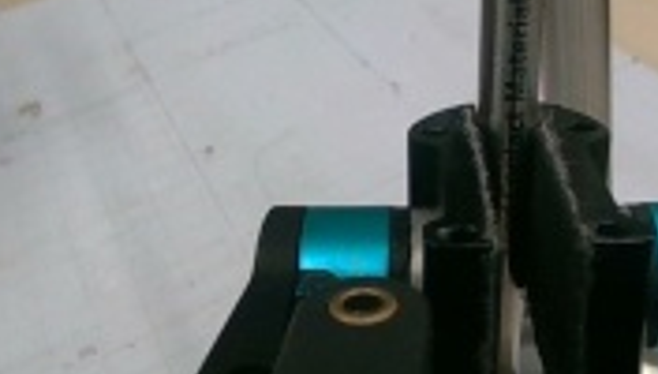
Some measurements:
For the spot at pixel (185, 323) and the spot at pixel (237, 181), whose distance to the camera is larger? the spot at pixel (237, 181)
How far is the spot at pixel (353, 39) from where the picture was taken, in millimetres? 560 mm
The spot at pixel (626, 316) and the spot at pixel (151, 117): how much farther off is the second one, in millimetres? 461 mm
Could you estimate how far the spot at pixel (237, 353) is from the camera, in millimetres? 76 mm
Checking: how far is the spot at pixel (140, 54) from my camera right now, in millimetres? 603 mm
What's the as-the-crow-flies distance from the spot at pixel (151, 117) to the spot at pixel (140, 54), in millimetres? 87 mm
